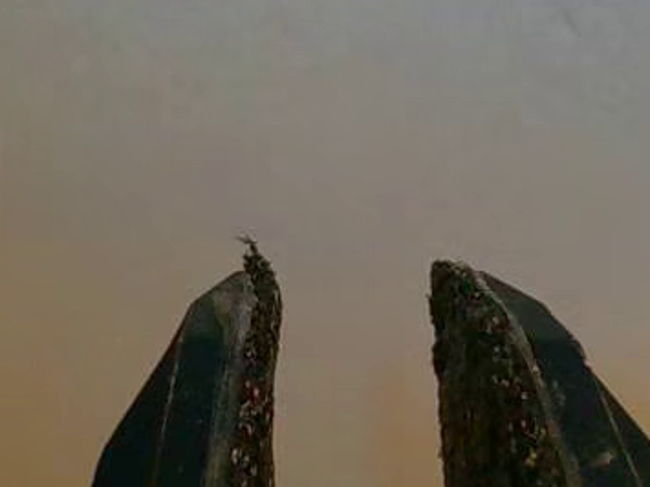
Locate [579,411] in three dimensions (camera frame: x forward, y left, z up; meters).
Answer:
(0.079, -0.026, -0.017)

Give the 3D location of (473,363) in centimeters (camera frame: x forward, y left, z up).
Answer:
(9.3, -1.8, -1.5)

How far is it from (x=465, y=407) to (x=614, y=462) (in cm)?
2.3

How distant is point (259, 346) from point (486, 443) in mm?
28

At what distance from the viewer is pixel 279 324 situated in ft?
0.34

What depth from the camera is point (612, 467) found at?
0.241 ft

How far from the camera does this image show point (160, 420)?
0.252 feet

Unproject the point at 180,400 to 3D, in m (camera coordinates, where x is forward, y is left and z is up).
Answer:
(0.079, 0.015, -0.017)

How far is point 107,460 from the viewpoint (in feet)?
0.24

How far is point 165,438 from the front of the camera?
0.246 ft

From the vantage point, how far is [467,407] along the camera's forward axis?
0.09 metres

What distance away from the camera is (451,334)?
0.10m

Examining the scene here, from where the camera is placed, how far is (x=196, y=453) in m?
0.07

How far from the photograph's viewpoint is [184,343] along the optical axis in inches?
3.40

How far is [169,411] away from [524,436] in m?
0.04
